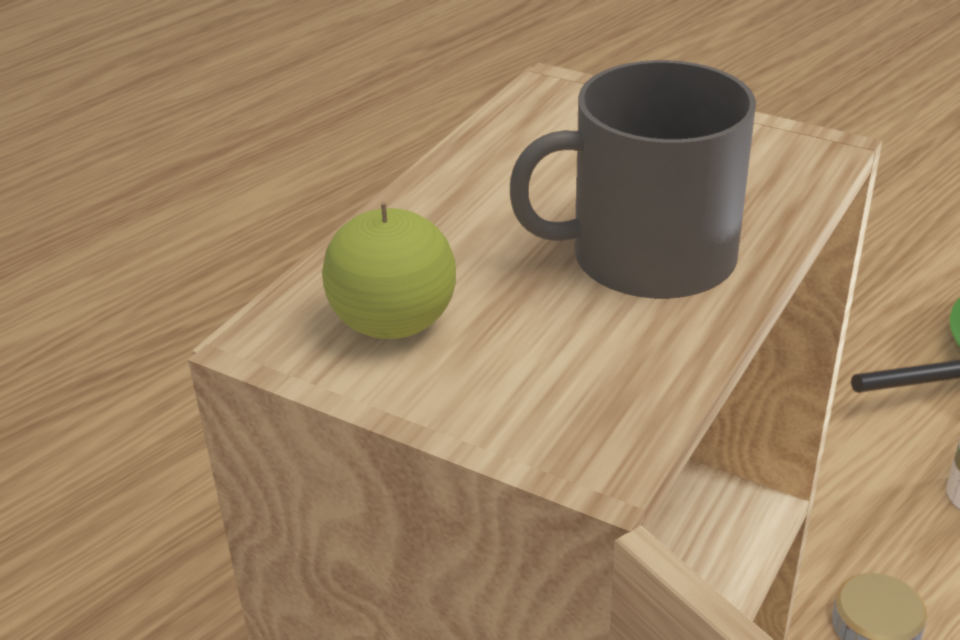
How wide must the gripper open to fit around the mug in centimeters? roughly 11.5 cm
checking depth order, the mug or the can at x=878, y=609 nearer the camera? the mug
